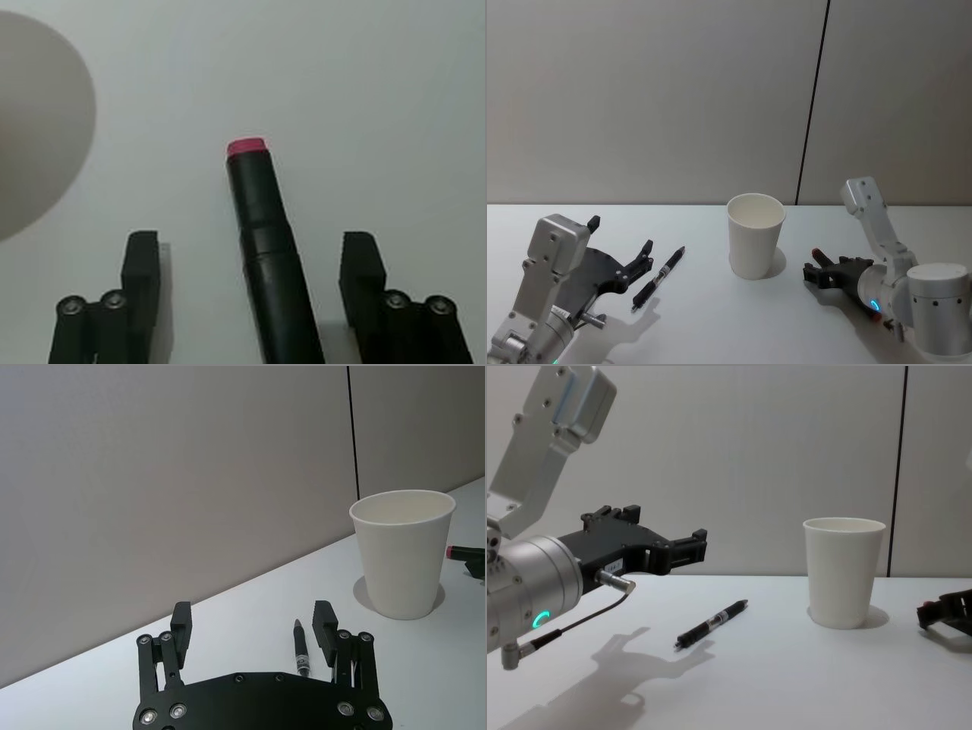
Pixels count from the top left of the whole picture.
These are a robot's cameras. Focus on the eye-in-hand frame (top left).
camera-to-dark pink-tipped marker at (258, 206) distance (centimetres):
18
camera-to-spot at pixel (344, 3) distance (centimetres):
23
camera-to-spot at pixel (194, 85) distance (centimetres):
21
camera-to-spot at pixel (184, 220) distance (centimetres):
19
